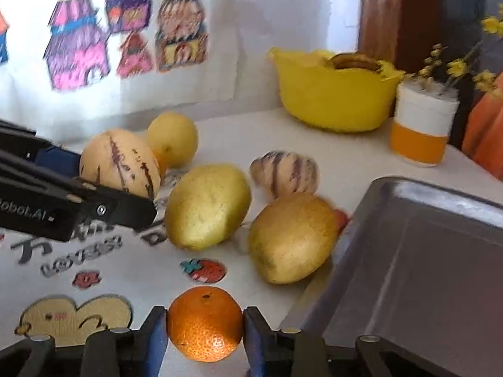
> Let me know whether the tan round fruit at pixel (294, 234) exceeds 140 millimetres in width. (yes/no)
no
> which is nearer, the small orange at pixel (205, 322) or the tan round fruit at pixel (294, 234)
the small orange
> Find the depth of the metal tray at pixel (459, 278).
21.9 centimetres
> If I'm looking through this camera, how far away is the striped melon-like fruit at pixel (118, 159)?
19.5 centimetres
